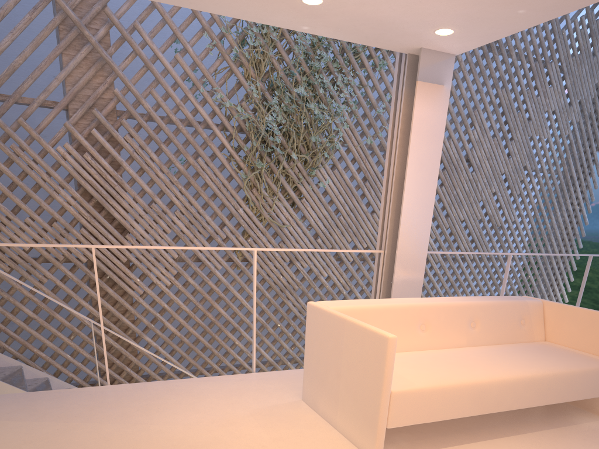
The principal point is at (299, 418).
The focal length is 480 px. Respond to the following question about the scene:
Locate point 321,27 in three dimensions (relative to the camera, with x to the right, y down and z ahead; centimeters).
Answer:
(7, -125, 154)

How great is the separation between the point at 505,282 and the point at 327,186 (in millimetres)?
1611

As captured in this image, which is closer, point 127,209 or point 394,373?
point 394,373

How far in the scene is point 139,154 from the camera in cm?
273

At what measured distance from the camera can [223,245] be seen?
3149 millimetres

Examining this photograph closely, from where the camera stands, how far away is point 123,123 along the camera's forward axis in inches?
104

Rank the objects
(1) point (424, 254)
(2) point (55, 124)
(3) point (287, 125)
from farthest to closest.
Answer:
(2) point (55, 124) → (3) point (287, 125) → (1) point (424, 254)

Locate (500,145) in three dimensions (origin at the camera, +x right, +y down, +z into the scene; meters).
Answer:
(1.67, -2.27, 4.00)

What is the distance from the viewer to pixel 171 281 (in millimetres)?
3080

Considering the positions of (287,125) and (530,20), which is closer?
(530,20)

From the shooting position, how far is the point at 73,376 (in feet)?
9.79

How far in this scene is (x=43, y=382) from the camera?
9.18ft

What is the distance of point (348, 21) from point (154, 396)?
1.34 meters

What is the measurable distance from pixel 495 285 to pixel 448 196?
1.07m

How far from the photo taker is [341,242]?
3604 millimetres

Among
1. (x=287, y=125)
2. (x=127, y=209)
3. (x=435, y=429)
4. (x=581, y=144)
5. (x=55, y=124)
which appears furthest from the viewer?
(x=581, y=144)

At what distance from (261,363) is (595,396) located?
8.33 feet

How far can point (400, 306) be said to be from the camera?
5.28 ft

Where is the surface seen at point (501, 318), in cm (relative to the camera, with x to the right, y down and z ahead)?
(75, -37, 178)

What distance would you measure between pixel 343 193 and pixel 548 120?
228 centimetres

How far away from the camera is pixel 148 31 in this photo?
3.73m

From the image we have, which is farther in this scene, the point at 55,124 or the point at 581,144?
the point at 581,144

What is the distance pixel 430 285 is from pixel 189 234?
11.4 feet
